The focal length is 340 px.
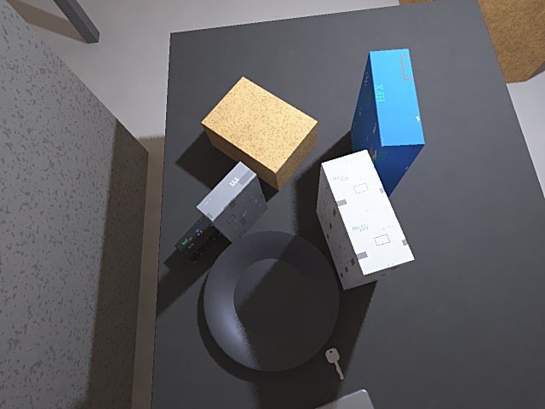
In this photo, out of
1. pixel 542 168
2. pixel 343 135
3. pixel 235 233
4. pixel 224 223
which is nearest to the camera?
pixel 224 223

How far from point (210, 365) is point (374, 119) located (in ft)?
1.653

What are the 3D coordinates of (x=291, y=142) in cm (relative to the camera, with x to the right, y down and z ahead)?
(3.6, -11.6, 63.5)

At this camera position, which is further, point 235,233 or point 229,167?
point 229,167

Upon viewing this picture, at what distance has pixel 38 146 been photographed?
83.8cm

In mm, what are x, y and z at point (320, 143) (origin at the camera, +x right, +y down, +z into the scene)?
(104, -132, 733)

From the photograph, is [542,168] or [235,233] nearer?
[235,233]

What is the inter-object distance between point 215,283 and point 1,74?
66.3 centimetres

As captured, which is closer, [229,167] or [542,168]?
[229,167]

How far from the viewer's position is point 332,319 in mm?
598

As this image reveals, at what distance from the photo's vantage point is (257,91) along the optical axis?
679 millimetres

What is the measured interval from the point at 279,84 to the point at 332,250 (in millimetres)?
411

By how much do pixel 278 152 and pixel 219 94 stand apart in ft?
0.886

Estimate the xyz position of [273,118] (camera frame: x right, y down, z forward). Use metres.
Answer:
(0.002, -0.167, 0.656)

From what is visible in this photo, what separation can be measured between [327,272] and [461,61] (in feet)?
1.873

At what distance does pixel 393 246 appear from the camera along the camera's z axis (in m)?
0.426

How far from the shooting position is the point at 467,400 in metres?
0.558

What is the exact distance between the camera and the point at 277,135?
64.3 cm

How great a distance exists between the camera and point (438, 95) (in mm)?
743

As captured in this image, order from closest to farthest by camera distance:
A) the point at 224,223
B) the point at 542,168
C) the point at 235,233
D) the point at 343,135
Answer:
1. the point at 224,223
2. the point at 235,233
3. the point at 343,135
4. the point at 542,168

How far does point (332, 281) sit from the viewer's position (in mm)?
619

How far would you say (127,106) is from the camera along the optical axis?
157.3 centimetres

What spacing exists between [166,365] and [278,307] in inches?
9.03
